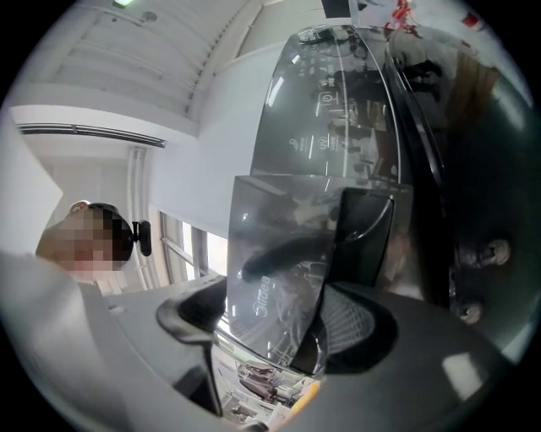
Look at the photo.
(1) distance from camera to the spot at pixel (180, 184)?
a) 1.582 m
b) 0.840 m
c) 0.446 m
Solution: a) 1.582 m
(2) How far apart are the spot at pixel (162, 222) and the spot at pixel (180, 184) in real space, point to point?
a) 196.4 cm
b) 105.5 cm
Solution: a) 196.4 cm
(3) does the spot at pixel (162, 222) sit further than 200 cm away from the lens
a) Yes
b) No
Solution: a) Yes
